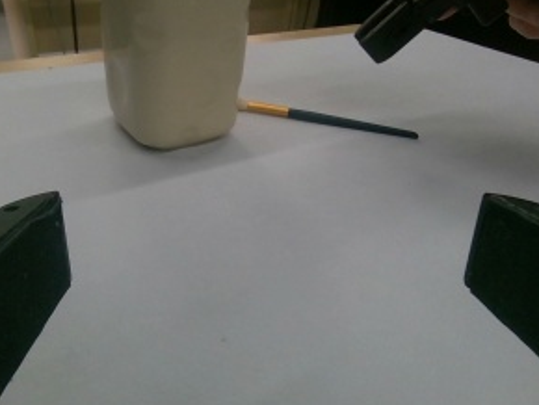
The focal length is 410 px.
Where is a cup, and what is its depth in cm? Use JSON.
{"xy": [173, 19], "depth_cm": 22.9}
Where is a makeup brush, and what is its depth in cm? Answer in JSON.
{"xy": [248, 104], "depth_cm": 35.4}
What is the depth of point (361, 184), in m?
0.276
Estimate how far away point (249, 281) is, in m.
0.199
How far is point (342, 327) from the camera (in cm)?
18.1
